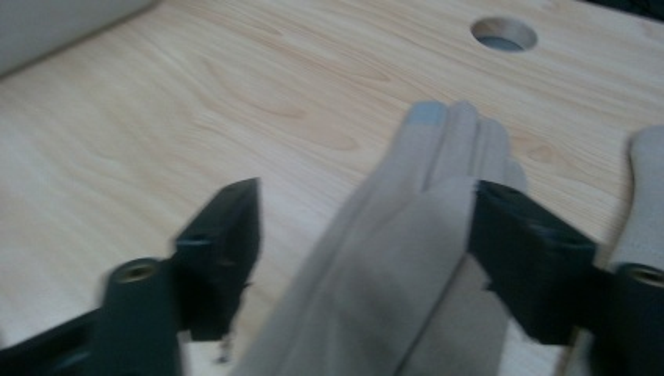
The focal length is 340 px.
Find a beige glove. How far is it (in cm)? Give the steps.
Position in the image: (389, 310)
Endpoints: (331, 225), (502, 339)
Size in the image = √((502 - 331)² + (339 - 225)²) = 206 px
True size ≈ 8.5 cm
Distance = focal length × true size / size in the image = 340 × 8.5 / 206 = 14.0 cm
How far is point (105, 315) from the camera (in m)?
0.056
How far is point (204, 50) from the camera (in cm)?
25.6
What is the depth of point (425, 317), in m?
0.119
